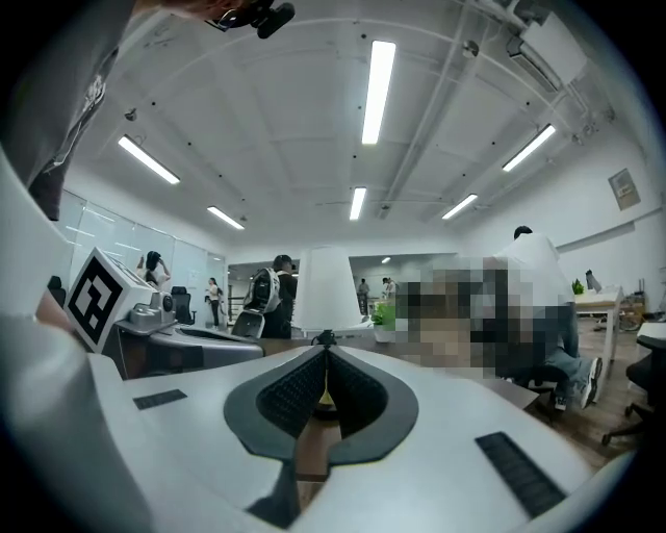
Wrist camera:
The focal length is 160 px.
What's the 3D distance pixel (x=208, y=207) to the lamp near (x=325, y=294) in centimeters? Format: JSON
=> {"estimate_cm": 343}
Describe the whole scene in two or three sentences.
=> A wide-angle camera looks out over a pale device with dark gripper jaws into a large white room with long ceiling lights. Several people are standing or moving around, including one wearing a backpack and one in a white top on the right. There are also desks, office chairs, some greenery and a black-and-white square marker on the left, and part of the view is pixelated.
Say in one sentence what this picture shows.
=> A fisheye view over a white and black gripper shows a bright indoor workspace with several people, desks and chairs.
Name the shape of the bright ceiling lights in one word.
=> Rectangular
What's the z-distance of pixel (x=384, y=138) from the camera in centimeters? Format: JSON
=> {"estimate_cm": 209}
